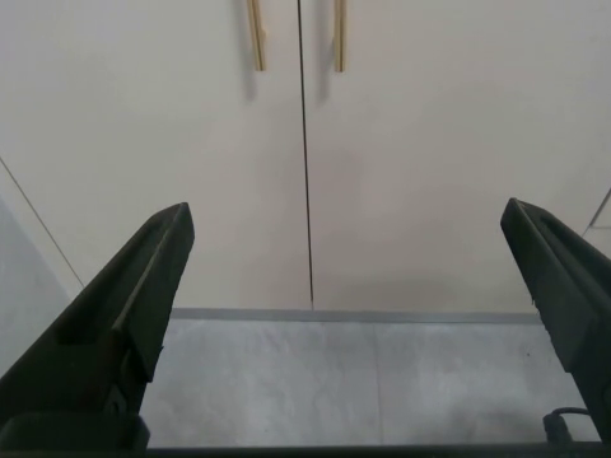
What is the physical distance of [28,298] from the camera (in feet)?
2.039

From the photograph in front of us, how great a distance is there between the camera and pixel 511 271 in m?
0.612

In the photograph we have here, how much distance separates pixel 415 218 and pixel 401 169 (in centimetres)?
8.1

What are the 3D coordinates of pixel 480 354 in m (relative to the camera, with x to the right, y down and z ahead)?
(0.322, 0.231, 0.751)

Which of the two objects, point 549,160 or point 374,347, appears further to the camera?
point 374,347

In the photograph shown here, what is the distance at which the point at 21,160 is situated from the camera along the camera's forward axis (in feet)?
1.705

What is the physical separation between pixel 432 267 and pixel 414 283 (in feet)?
0.138

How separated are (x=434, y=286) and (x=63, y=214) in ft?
1.796

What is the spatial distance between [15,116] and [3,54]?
72 millimetres

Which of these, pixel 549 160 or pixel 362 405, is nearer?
pixel 549 160

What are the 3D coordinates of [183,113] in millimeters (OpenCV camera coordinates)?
(-133, -126, 461)

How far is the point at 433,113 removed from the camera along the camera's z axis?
1.453 feet

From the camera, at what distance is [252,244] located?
0.594 meters

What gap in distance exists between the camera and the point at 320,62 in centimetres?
41.3

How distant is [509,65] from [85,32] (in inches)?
16.38

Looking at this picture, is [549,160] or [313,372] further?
[313,372]

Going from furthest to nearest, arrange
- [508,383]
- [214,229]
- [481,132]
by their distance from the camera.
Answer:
[508,383] → [214,229] → [481,132]

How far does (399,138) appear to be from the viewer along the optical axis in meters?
0.466

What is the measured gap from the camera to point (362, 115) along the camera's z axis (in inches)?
17.65

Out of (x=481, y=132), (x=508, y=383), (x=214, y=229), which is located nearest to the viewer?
(x=481, y=132)

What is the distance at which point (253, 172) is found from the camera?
0.508m

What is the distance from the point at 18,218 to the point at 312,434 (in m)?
0.548

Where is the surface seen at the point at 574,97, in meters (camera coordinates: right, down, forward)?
(0.280, -0.137, 0.422)
